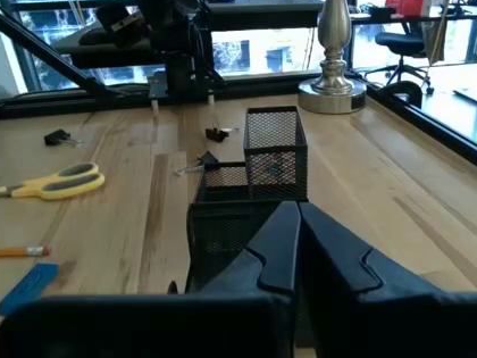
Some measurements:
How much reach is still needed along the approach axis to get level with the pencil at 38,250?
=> Roughly 18.9cm.
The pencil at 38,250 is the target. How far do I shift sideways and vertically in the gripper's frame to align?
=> Left by 22.3cm; down by 14.6cm.
